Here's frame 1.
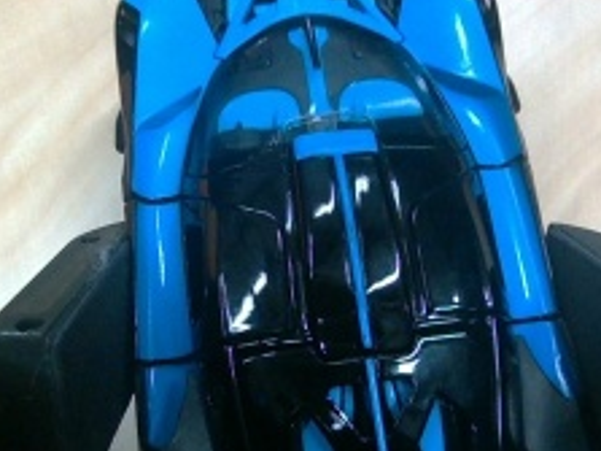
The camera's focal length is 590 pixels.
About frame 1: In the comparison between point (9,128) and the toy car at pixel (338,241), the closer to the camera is the toy car at pixel (338,241).
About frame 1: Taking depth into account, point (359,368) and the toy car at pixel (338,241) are 16 mm apart.
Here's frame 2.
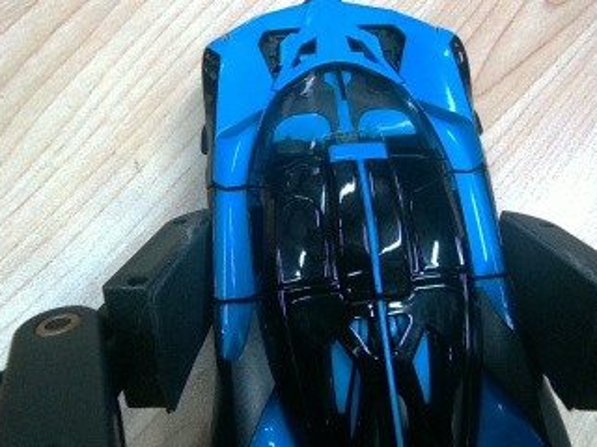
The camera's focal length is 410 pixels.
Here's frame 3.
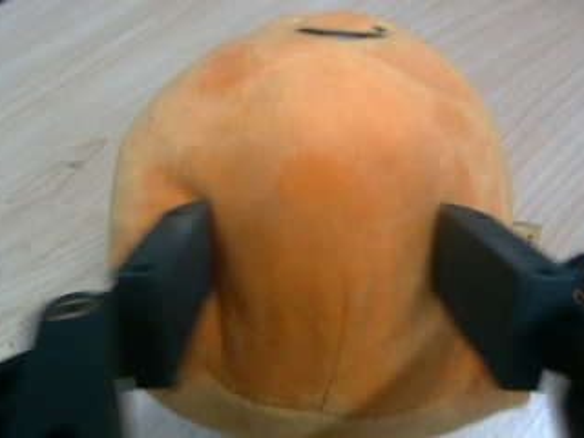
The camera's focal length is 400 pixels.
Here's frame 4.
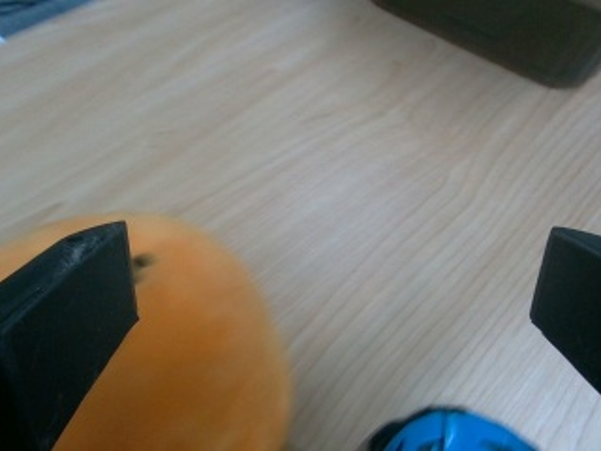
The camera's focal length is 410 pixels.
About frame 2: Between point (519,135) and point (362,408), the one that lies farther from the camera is point (519,135).
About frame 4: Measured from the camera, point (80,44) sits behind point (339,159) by 74 mm.
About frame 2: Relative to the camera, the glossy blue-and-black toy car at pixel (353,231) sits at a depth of 75 mm.
